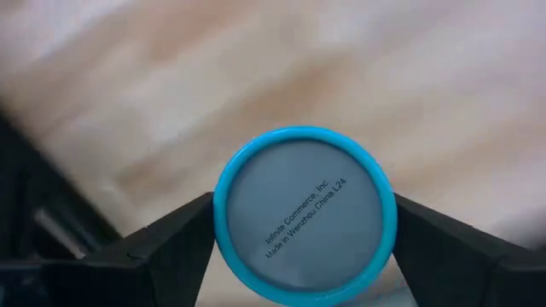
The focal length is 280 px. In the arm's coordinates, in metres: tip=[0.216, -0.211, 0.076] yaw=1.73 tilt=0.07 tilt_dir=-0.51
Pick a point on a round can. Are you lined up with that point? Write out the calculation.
Round can: pixel (304, 212)
Spot straight below the gripper: (301, 204)
Gap right in the picture ≈ 0.001 m
Gap up in the picture ≈ 0.004 m
Picture right, in the arm's axes = (cos(yaw), sin(yaw)) = (cos(1.73), sin(1.73)) = (-0.159, 0.987)
Picture up, in the arm's axes = (-sin(yaw), cos(yaw)) = (-0.987, -0.159)
Move = gap right × picture right + gap up × picture up = 0.001 × (-0.159, 0.987) + 0.004 × (-0.987, -0.159) = (-0.004, 0.000) m
New position = tip + move = (0.216, -0.211) + (-0.004, 0.000) = (0.212, -0.211) m
Distance to move = √((-0.004)² + 0.000²) = 0.004 m
Lined up (within 0.02 m)? 0.004 < 0.02, so yes
